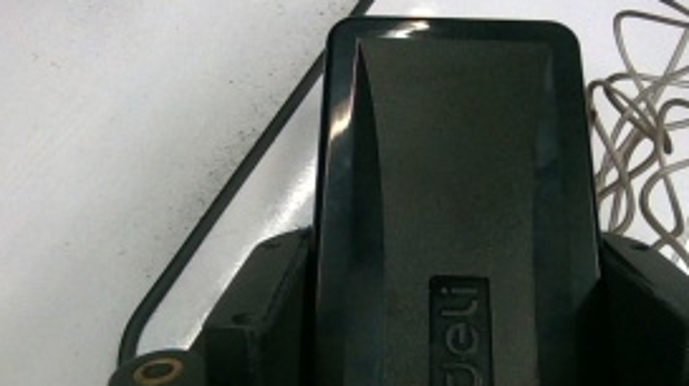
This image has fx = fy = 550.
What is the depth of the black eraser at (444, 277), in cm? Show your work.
Real size ≈ 4.2 cm
Edge pixels: (316, 277), (596, 277)
Size in pixels = 596 - 316 = 280 px
Distance = focal length * real size / size in pixels = 550 * 4.2 / 280 = 8.2 cm
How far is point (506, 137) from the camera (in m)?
0.087
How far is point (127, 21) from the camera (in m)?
0.146
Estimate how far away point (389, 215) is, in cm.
8.3
